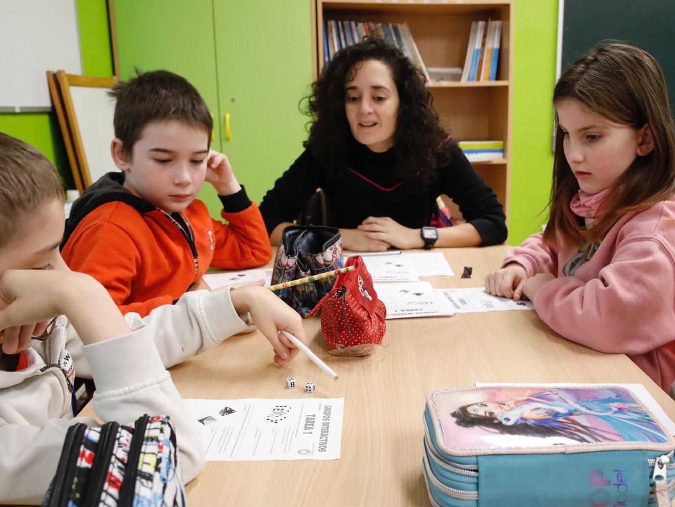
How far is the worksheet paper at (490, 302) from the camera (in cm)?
152.3
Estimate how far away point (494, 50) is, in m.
3.707
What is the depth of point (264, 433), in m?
0.939
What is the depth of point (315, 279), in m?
1.307
